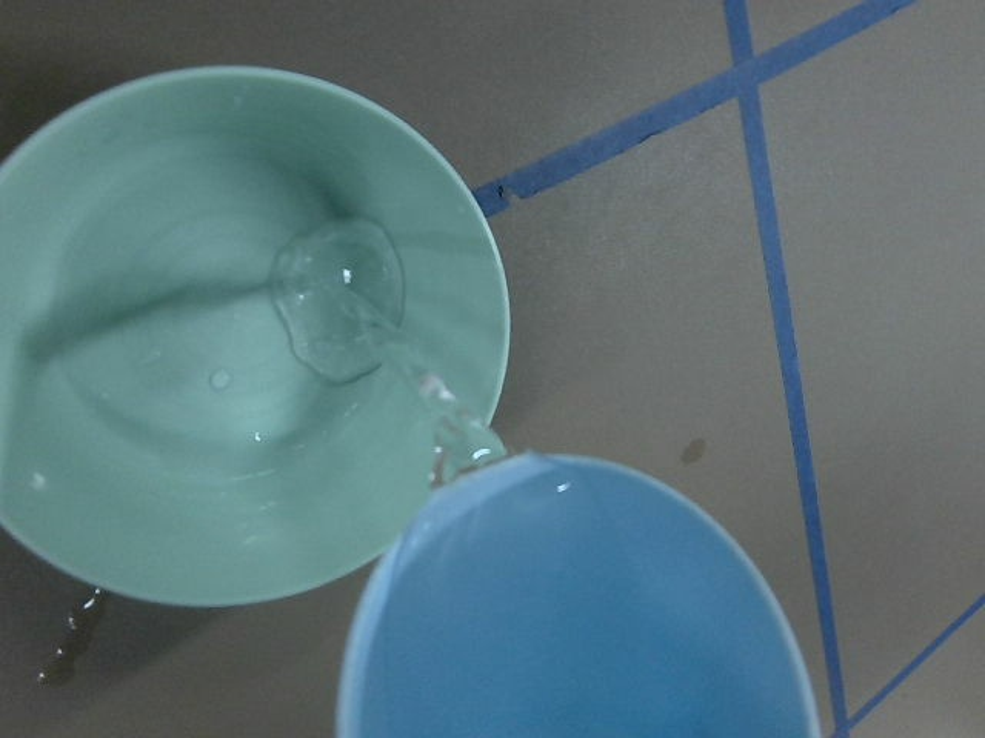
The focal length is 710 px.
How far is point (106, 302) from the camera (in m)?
0.171
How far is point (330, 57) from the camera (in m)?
0.187
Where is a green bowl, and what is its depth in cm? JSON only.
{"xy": [186, 468], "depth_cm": 18.6}
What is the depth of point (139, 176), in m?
0.162
